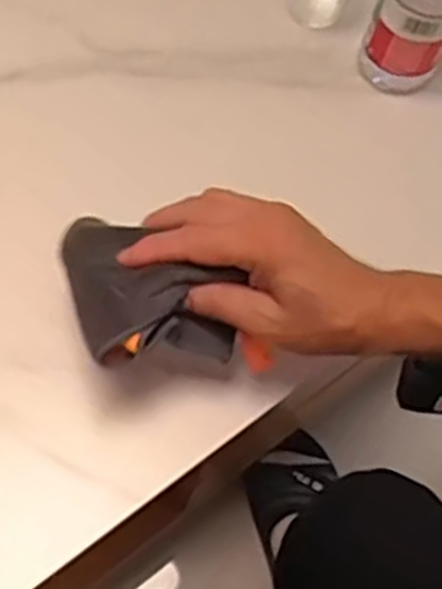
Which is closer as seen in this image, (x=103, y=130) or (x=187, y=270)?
(x=187, y=270)

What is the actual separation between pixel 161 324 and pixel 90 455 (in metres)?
0.123

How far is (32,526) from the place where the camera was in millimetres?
533

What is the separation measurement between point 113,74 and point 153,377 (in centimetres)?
24.9

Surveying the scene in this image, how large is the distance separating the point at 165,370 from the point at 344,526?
160mm

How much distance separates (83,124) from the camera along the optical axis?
678 millimetres

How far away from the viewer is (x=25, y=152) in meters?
0.670

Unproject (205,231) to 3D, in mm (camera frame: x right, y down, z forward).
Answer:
(-10, -36, 484)

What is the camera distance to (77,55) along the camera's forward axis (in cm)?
66.3

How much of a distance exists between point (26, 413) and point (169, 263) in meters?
0.150

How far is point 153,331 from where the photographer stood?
1.542ft

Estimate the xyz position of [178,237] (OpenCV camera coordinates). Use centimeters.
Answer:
(-2.6, -3.3, 48.6)

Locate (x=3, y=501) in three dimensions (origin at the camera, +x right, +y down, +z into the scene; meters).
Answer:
(-0.144, 0.137, 0.537)

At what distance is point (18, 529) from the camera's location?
1.753 ft

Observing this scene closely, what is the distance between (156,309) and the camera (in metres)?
0.474

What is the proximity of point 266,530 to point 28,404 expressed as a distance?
48.1 centimetres

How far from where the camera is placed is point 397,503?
1.692 feet

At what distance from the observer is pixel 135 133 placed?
0.693 m

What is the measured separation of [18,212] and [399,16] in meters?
0.326
